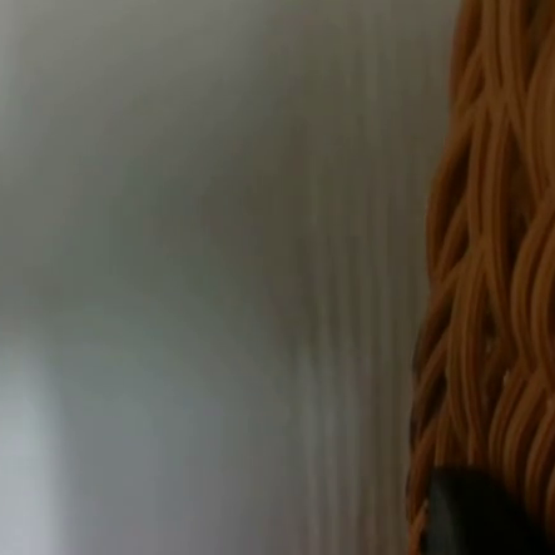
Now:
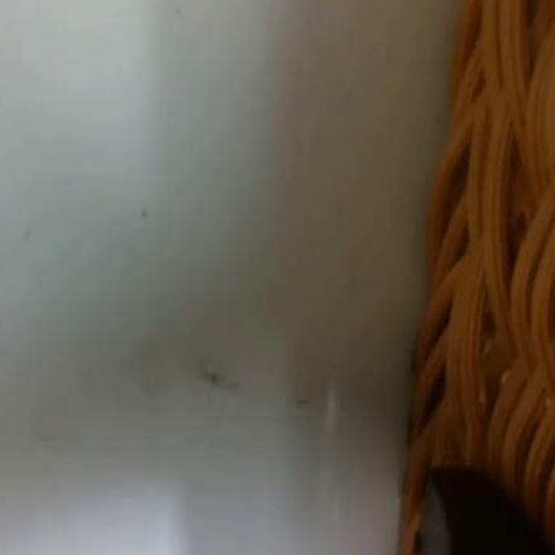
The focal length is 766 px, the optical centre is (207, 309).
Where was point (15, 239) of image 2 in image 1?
out of view
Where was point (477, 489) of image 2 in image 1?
on the gripper
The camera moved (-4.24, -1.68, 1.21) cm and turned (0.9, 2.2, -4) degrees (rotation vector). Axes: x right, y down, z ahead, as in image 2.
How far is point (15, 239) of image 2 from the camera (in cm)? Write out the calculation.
Same point in image 1: out of view, so can't triangulate
Depth ≈ 9.6 cm
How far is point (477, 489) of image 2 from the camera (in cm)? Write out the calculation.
Same point in image 1: it moves with the camera, so can't triangulate
Depth ≈ 11.8 cm
